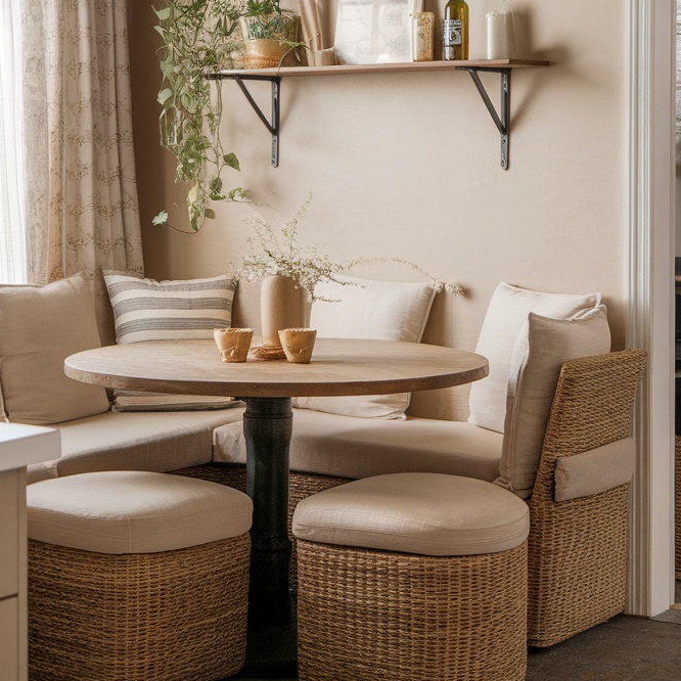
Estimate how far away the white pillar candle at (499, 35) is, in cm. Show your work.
Edge pixels: (497, 11), (498, 59)
Physical size ≈ 14.0 cm
Size in pixels = sqrt((498 - 497)^2 + (59 - 11)^2) = 48 px
Focal length ≈ 1430 px
Distance = focal length * physical size / size in pixels = 1430 * 14.0 / 48 = 417.1 cm
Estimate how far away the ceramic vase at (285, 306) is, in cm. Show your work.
Edge pixels: (278, 275), (278, 345)
Physical size ≈ 18.3 cm
Size in pixels = 345 - 275 = 70 px
Distance = focal length * physical size / size in pixels = 1430 * 18.3 / 70 = 373.8 cm
